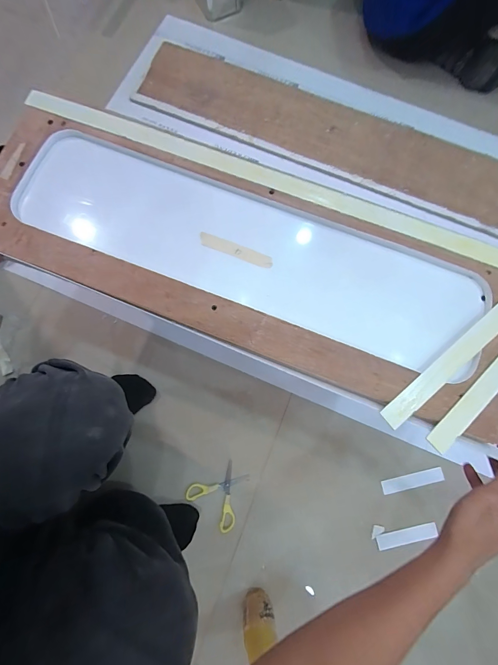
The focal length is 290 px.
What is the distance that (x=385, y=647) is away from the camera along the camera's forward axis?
0.790 ft

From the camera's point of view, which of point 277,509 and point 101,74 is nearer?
point 277,509

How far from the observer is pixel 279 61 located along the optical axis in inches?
30.69

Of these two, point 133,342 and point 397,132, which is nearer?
point 133,342

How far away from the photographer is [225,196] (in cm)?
40.3

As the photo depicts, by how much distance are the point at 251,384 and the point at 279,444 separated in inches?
5.31

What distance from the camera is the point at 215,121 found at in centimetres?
74.3

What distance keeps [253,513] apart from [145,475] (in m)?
0.23

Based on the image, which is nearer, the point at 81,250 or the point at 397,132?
the point at 81,250

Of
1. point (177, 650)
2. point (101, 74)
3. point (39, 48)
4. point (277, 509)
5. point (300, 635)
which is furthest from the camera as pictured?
point (101, 74)

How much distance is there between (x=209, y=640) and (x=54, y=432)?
1.862 ft

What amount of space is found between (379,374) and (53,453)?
326mm

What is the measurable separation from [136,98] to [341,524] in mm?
1100

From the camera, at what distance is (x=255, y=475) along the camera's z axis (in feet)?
1.90

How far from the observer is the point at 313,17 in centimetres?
77.5

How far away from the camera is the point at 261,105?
745 millimetres

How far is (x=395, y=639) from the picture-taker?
246 millimetres

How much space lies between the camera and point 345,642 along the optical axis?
0.819 feet

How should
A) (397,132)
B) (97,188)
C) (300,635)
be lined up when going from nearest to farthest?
1. (300,635)
2. (97,188)
3. (397,132)

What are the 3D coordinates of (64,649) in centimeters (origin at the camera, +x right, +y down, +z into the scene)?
(-12.0, 20.7, 18.5)

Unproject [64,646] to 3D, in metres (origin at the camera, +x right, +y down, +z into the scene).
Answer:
(-0.120, 0.206, 0.185)

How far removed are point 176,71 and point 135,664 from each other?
1077 mm

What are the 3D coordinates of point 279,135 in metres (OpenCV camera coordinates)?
(0.079, -0.490, 0.741)
